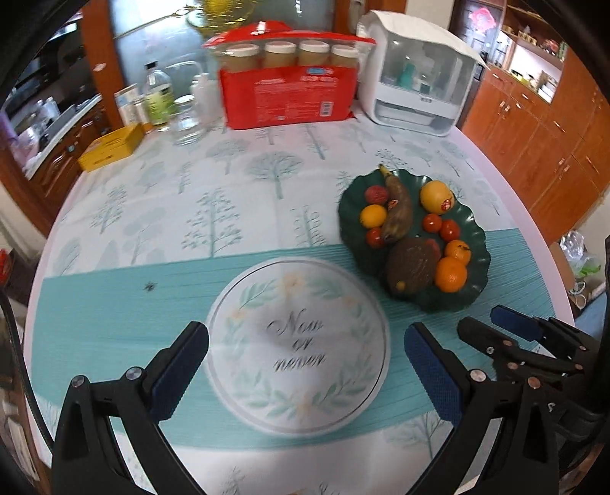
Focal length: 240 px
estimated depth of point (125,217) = 31 centimetres
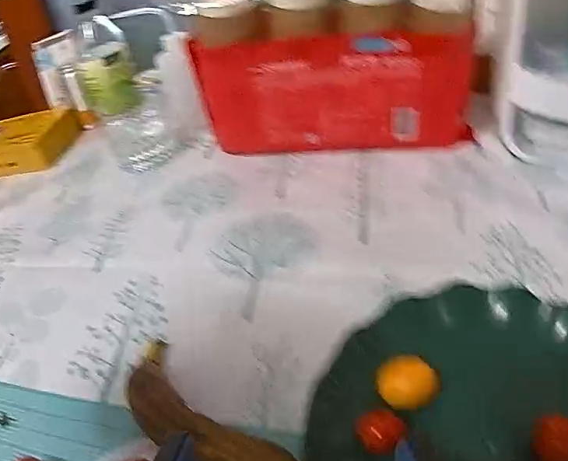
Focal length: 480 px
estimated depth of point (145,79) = 62 centimetres
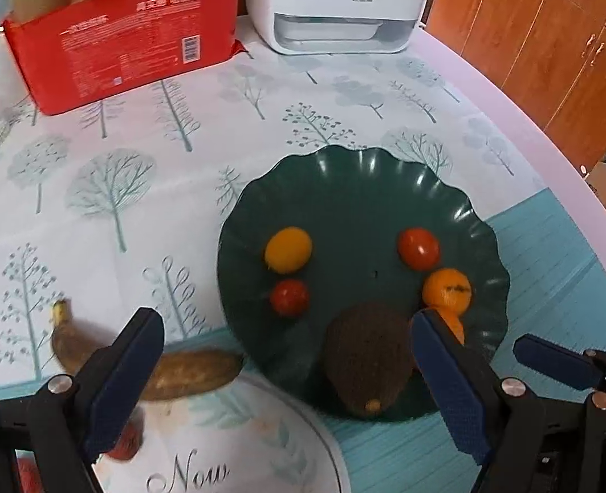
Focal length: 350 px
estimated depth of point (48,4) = 22 centimetres
